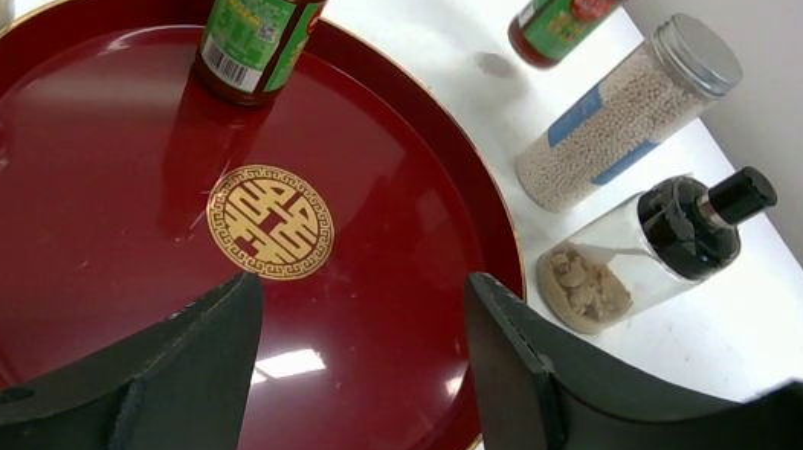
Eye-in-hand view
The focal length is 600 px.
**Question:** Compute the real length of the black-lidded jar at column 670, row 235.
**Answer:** 14.4 cm

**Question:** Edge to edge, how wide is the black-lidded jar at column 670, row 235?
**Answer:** 6.0 cm

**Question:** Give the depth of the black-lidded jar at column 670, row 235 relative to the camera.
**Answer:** 32.3 cm

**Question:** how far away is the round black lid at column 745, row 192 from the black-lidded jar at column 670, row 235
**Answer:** 4.2 cm

